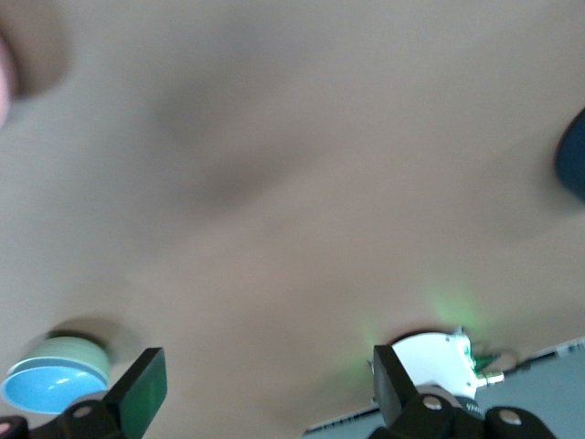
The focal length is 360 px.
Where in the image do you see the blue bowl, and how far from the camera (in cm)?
(50, 389), 56.0 cm

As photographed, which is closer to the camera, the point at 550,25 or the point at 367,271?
the point at 550,25

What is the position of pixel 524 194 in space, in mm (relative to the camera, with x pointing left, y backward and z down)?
(-296, -452, -34)

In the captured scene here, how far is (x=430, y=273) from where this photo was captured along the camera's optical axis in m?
0.54

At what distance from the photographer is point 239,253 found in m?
0.48

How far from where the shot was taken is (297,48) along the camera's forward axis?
0.32 metres

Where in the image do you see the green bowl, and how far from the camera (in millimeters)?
(63, 349), 517 millimeters

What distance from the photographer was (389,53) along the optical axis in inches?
13.06

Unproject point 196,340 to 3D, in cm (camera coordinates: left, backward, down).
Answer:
(16.6, -59.9, 20.3)

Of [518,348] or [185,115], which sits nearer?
[185,115]

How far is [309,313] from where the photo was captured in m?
0.57

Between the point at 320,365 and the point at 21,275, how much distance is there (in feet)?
1.68

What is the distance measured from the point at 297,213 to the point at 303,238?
4.3cm

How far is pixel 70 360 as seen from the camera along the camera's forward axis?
50.6 cm

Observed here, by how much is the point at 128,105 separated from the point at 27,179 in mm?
153

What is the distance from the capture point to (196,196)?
415 millimetres

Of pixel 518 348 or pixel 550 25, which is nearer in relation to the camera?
pixel 550 25

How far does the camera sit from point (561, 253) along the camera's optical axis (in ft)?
1.75

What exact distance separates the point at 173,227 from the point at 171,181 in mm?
68
